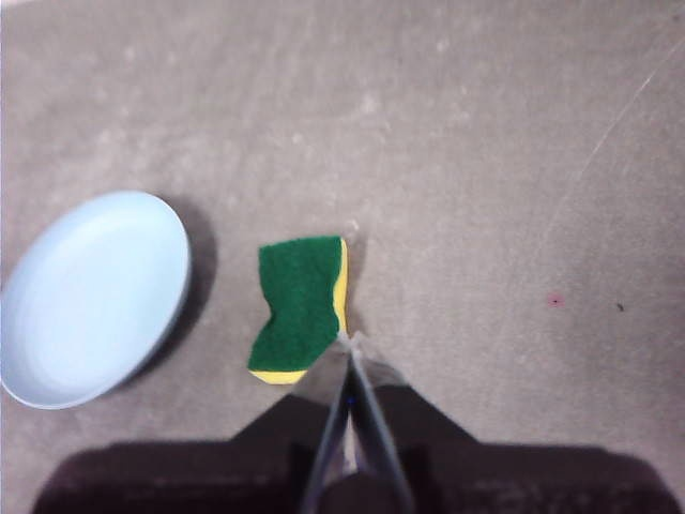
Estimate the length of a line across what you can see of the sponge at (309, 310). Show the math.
Physical span ~ 5.6 cm
Edge pixels: (268, 306), (344, 314)
Span in pixels = sqrt((344 - 268)**2 + (314 - 306)**2) = 76 px
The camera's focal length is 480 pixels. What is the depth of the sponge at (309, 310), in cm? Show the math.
Distance from the camera = focal length * physical span / span in pixels = 480 * 5.6 / 76 = 35.4 cm
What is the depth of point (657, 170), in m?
0.335
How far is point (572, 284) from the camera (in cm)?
32.0
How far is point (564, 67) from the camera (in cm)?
39.8
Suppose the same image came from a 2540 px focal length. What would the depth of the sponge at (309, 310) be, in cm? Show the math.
Distance from the camera = focal length * physical span / span in pixels = 2540 * 5.6 / 76 = 187.2 cm
